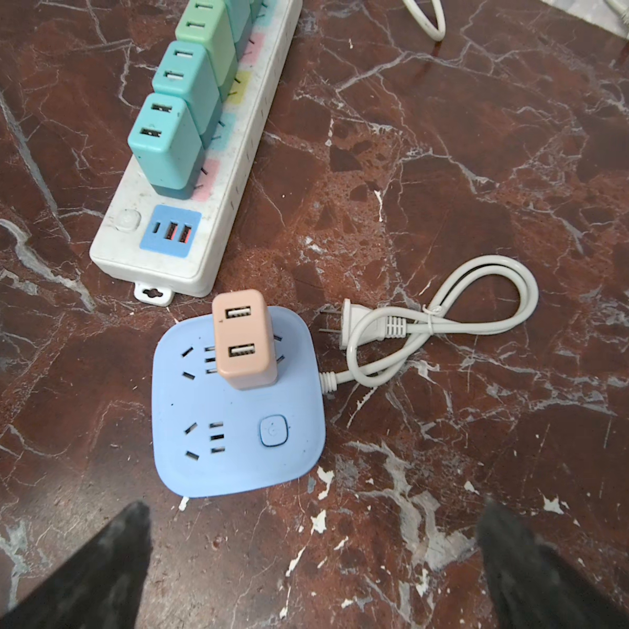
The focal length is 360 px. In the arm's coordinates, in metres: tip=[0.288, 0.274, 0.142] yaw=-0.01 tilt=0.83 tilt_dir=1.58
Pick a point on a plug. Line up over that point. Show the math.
Plug: at (241, 320)
Going straight down, the gripper lands at: (311, 485)
Offset right in the picture ≈ -0.033 m
Offset up in the picture ≈ 0.075 m
Picture right, in the arm's axes = (cos(yaw), sin(yaw)) = (cos(-0.01), sin(-0.01)) = (1.000, -0.010)
Picture up, in the arm's axes = (-sin(yaw), cos(yaw)) = (0.010, 1.000)
Move = offset right × picture right + offset up × picture up = -0.033 × (1.000, -0.010) + 0.075 × (0.010, 1.000) = (-0.032, 0.075) m
New position = tip + move = (0.288, 0.274) + (-0.032, 0.075) = (0.256, 0.349) m
Distance to move = √((-0.032)² + 0.075²) = 0.082 m
Lined up before the move (within 0.02 m)? 0.082 ≥ 0.02, so no
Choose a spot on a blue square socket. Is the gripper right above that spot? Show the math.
Blue square socket: at (171, 230)
Going straight down, the gripper lands at: (311, 485)
Offset right in the picture ≈ -0.094 m
Offset up in the picture ≈ 0.153 m
Picture right, in the arm's axes = (cos(yaw), sin(yaw)) = (cos(-0.01), sin(-0.01)) = (1.000, -0.010)
Picture up, in the arm's axes = (-sin(yaw), cos(yaw)) = (0.010, 1.000)
Move = offset right × picture right + offset up × picture up = -0.094 × (1.000, -0.010) + 0.153 × (0.010, 1.000) = (-0.092, 0.154) m
New position = tip + move = (0.288, 0.274) + (-0.092, 0.154) = (0.196, 0.428) m
Distance to move = √((-0.092)² + 0.154²) = 0.179 m
Lined up (within 0.02 m)? 0.179 ≥ 0.02, so no
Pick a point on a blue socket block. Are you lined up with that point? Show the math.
Blue socket block: at (185, 77)
Going straight down, the gripper lands at: (311, 485)
Offset right in the picture ≈ -0.075 m
Offset up in the picture ≈ 0.223 m
Picture right, in the arm's axes = (cos(yaw), sin(yaw)) = (cos(-0.01), sin(-0.01)) = (1.000, -0.010)
Picture up, in the arm's axes = (-sin(yaw), cos(yaw)) = (0.010, 1.000)
Move = offset right × picture right + offset up × picture up = -0.075 × (1.000, -0.010) + 0.223 × (0.010, 1.000) = (-0.073, 0.224) m
New position = tip + move = (0.288, 0.274) + (-0.073, 0.224) = (0.215, 0.498) m
Distance to move = √((-0.073)² + 0.224²) = 0.236 m
Lined up (within 0.02 m)? 0.236 ≥ 0.02, so no
